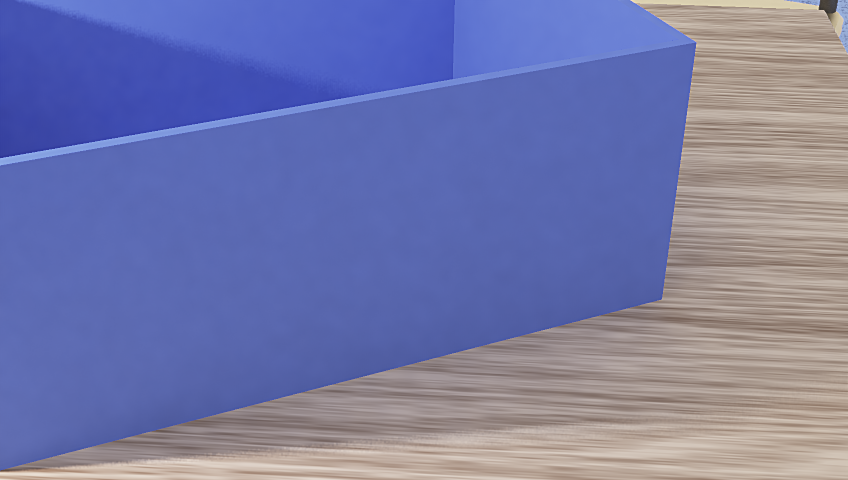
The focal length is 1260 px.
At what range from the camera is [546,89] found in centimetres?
66.3

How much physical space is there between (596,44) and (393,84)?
0.234 m

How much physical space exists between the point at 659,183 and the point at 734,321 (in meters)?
0.101

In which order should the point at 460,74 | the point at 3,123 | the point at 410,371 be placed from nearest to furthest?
the point at 410,371
the point at 3,123
the point at 460,74

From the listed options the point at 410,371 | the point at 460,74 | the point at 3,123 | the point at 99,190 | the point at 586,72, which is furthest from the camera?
the point at 460,74

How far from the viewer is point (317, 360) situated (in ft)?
2.265

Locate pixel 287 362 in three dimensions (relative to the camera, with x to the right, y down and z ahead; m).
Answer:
(-0.074, 0.066, 0.683)

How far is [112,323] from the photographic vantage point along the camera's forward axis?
0.625 meters

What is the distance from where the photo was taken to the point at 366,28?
93.7 centimetres

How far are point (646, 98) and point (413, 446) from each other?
22.8cm

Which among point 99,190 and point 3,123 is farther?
point 3,123

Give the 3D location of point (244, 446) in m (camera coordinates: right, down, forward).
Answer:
(-0.094, 0.108, 0.659)

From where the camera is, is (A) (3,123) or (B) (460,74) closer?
(A) (3,123)

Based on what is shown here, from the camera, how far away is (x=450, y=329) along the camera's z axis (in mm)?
719

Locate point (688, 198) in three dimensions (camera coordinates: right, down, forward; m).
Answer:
(0.186, -0.029, 0.886)

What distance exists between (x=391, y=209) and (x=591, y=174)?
4.76 inches

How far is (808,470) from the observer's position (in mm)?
648

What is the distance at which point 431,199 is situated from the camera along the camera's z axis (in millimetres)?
668

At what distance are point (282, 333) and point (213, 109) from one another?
0.973 feet

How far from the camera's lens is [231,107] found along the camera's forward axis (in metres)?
0.924

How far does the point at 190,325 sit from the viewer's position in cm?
64.5

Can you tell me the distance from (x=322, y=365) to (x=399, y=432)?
0.194 ft

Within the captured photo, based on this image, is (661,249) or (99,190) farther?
(661,249)
